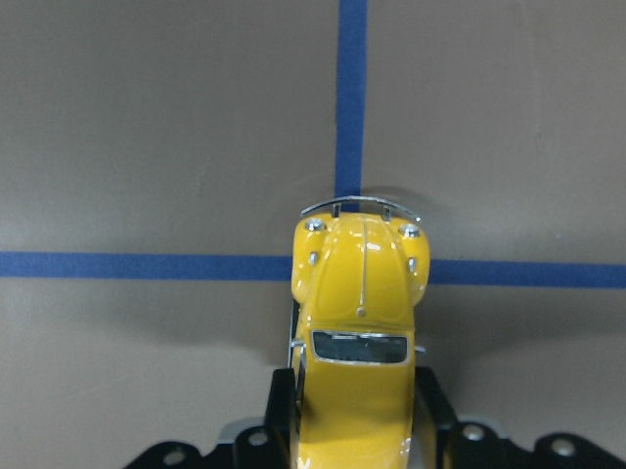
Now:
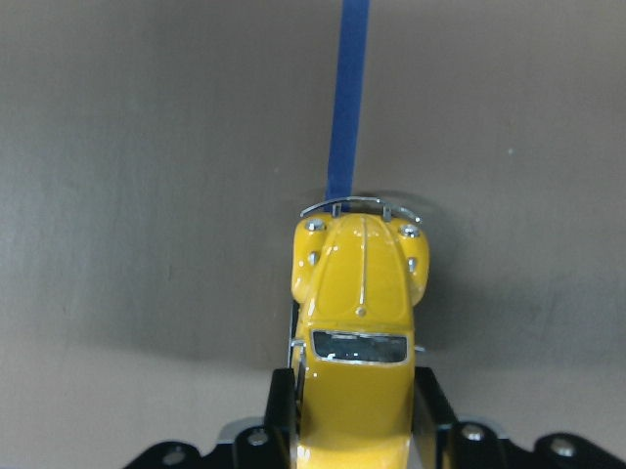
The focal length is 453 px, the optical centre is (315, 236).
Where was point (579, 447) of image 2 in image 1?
on the gripper
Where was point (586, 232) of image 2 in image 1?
out of view
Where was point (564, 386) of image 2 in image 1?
out of view
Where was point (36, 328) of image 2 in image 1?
out of view
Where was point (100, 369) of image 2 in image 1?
out of view
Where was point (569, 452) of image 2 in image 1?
on the gripper
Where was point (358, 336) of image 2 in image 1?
moved
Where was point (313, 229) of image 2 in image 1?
moved
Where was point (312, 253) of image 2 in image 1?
moved
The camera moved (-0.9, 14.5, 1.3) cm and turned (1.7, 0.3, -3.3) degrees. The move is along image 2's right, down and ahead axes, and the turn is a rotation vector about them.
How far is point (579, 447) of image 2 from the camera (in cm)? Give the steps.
In image 1: it moves with the camera, so can't triangulate
Depth: about 10.3 cm
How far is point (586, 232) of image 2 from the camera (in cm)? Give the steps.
In image 1: out of view, so can't triangulate
Depth: about 18.3 cm
